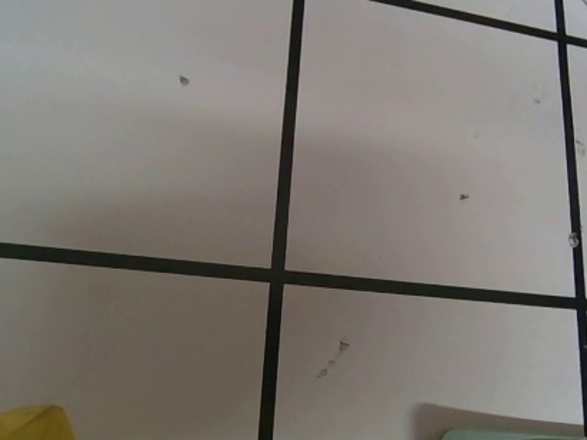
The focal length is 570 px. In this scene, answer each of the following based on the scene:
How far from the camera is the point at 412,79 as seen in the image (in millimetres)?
187

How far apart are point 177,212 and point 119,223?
0.051 feet

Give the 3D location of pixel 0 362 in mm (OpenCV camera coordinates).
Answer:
(-71, 35, 143)

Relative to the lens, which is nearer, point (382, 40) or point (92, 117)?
point (92, 117)

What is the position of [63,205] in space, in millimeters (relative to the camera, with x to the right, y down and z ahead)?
(-61, -4, 156)

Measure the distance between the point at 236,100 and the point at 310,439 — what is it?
10.0cm

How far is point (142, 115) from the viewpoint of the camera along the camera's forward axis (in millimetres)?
167

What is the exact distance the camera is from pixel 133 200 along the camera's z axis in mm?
160

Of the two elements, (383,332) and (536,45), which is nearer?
(383,332)

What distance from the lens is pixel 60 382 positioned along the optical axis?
144 mm

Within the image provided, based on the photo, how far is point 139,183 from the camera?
0.530 feet

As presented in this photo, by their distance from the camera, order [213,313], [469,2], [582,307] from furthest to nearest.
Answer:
1. [469,2]
2. [582,307]
3. [213,313]

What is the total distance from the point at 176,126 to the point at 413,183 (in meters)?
0.07

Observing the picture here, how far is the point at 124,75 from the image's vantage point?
0.17 meters

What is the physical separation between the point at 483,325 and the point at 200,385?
0.09 metres

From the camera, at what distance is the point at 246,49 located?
7.05 inches

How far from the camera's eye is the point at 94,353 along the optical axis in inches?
5.81

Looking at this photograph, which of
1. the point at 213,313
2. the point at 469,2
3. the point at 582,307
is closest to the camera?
the point at 213,313

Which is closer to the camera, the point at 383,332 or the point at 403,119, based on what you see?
the point at 383,332

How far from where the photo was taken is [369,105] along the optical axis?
0.18 m

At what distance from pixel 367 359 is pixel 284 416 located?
28mm

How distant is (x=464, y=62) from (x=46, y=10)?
0.13 meters

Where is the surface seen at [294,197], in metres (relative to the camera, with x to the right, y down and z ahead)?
(0.001, -0.007, 0.168)
